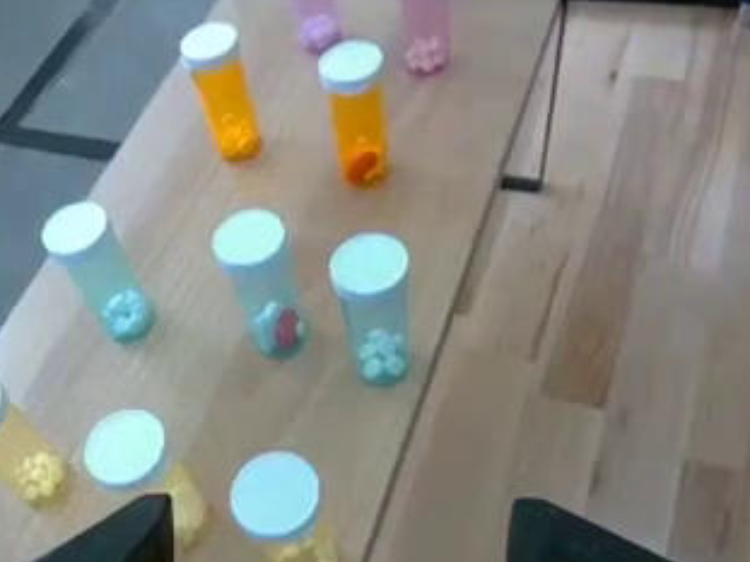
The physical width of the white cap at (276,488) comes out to 2.6 cm.
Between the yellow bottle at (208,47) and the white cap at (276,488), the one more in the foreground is the white cap.
